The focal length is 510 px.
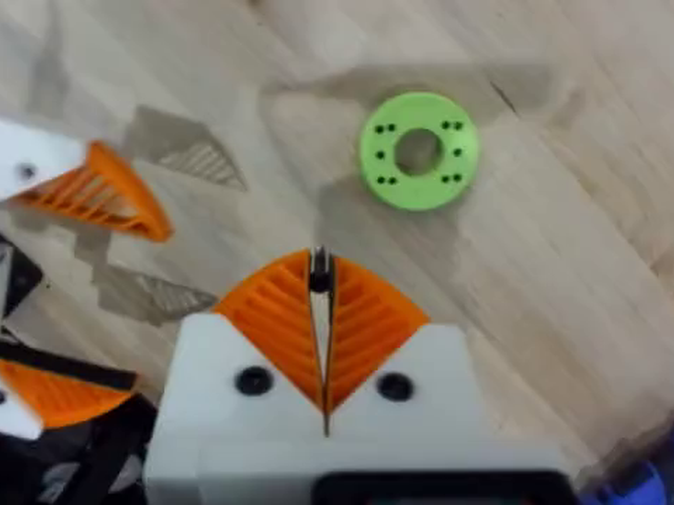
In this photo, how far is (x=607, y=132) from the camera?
1.305 ft

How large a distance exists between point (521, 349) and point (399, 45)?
0.900ft

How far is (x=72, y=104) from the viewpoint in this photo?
39.9 centimetres

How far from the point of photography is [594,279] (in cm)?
43.3

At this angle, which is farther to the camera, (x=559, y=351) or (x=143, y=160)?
(x=559, y=351)

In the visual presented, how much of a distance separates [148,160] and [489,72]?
10.82 inches

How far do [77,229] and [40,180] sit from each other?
0.210m

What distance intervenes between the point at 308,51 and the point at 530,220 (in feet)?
0.723

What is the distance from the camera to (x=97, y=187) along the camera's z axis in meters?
0.253

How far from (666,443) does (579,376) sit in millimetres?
100

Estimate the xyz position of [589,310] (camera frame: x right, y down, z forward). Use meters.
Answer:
(0.212, 0.049, 0.442)

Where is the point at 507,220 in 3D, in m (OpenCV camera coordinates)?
(0.137, -0.026, 0.420)

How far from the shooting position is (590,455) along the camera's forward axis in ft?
1.589

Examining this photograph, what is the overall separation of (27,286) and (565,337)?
0.467 metres

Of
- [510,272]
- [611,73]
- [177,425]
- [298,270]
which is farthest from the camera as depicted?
[510,272]

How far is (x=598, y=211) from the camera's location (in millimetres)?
416

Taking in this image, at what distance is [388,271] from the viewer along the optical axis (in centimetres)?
43.5

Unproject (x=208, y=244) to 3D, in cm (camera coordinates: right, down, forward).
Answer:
(-10.9, -0.7, 43.1)

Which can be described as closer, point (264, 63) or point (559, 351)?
point (264, 63)

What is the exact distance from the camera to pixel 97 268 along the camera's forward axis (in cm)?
44.0

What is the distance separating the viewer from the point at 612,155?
1.321ft

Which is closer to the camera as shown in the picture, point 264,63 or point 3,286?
point 3,286

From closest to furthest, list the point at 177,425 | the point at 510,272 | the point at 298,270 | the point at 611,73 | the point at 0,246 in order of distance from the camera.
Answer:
the point at 177,425 → the point at 298,270 → the point at 0,246 → the point at 611,73 → the point at 510,272
